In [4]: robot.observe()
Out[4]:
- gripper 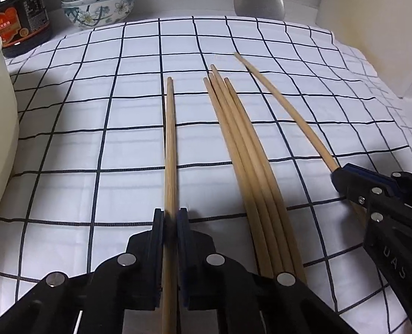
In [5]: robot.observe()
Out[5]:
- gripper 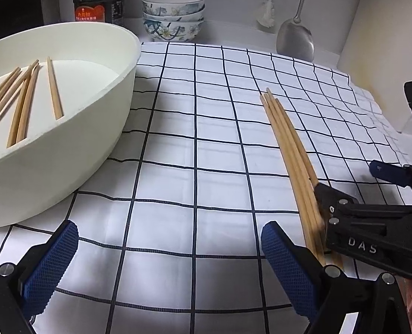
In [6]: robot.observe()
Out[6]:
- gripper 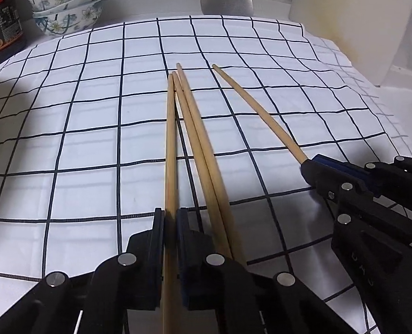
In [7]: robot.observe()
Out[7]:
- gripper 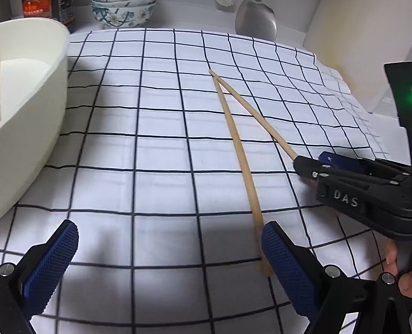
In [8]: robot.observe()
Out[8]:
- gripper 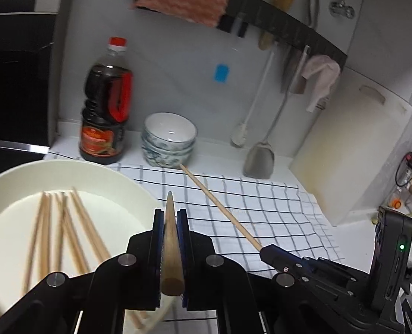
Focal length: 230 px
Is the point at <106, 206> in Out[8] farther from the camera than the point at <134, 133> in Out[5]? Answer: yes
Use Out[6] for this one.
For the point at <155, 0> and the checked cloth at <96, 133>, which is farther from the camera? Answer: the point at <155, 0>
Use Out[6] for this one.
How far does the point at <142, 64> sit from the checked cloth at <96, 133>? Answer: approximately 11.0 centimeters
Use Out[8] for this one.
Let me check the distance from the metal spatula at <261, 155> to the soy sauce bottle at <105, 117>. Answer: approximately 39.1 centimeters
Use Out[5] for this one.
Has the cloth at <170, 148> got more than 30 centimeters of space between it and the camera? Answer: no
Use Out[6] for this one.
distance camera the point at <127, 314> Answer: approximately 9.4 centimeters
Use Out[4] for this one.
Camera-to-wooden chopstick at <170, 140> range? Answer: approximately 16.3 centimeters
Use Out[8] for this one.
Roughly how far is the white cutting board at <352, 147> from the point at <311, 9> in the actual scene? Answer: approximately 37.7 centimeters
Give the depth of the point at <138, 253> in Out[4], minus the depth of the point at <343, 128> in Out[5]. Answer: -21.3 centimeters
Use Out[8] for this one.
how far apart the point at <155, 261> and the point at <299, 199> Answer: approximately 59.6 centimeters
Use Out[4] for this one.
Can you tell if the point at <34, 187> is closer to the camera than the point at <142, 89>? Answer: yes
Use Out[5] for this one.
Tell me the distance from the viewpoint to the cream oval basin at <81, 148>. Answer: approximately 12.2 centimeters
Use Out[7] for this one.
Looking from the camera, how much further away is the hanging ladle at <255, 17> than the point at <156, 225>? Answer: approximately 20.9 centimeters
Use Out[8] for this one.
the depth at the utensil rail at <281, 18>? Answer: approximately 41.0 centimeters
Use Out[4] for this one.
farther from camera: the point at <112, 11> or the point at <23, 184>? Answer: the point at <112, 11>
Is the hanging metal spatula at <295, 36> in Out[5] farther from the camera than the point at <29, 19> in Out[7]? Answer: yes
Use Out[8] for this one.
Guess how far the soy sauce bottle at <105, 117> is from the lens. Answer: approximately 39.8 centimeters
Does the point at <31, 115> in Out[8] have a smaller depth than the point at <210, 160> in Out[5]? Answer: no
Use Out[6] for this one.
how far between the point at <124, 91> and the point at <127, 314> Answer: approximately 18.3 centimeters
